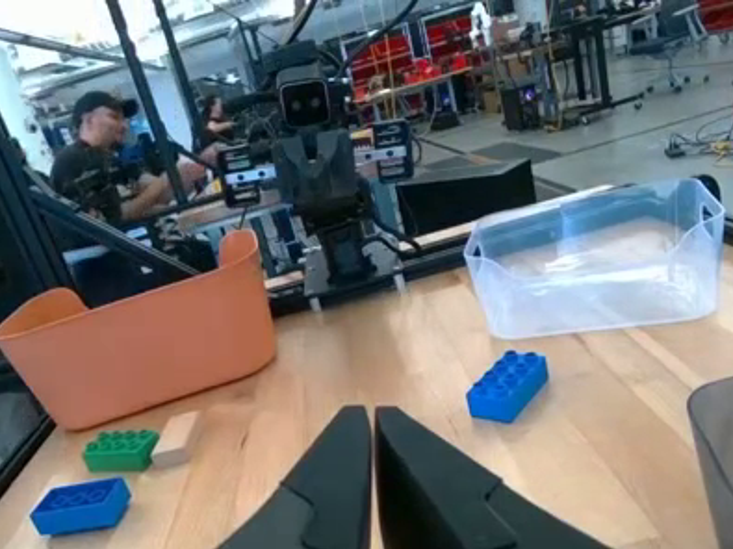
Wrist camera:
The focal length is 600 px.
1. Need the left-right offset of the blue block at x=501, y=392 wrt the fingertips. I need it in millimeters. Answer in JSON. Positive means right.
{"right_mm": 114}
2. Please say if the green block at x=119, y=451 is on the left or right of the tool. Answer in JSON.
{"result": "left"}
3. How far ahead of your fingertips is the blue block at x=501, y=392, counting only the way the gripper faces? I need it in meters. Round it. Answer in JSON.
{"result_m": 0.28}
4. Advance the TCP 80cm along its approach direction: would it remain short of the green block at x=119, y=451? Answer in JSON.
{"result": false}
